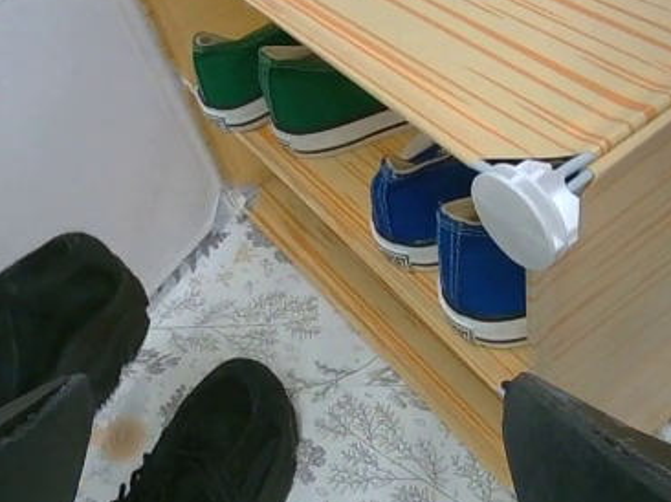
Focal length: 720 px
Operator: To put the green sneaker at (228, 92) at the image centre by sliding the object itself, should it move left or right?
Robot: Right.
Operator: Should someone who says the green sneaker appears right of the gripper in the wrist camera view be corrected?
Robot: Yes.
